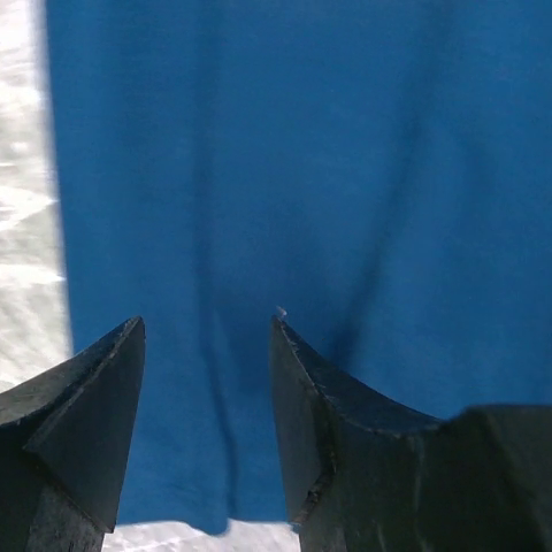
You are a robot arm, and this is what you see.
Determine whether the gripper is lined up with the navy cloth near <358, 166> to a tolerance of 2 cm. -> no
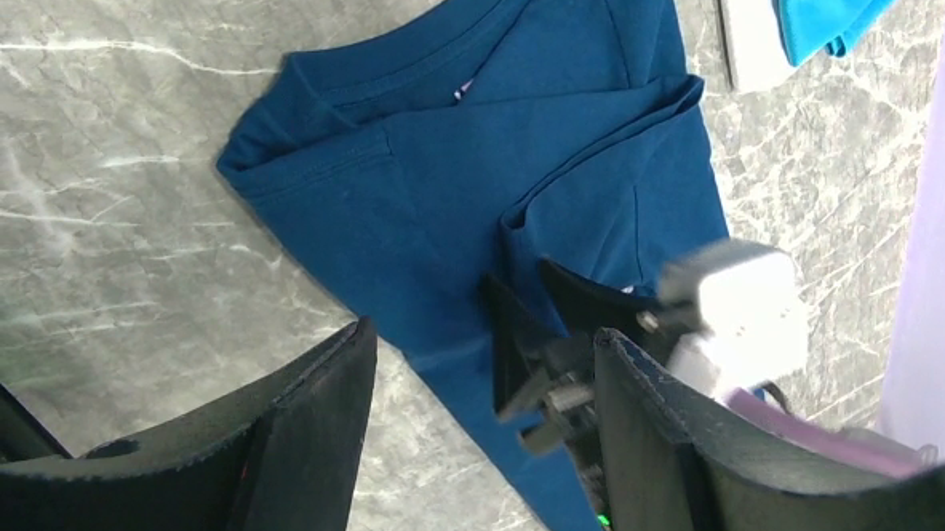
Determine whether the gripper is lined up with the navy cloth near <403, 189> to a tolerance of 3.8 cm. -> no
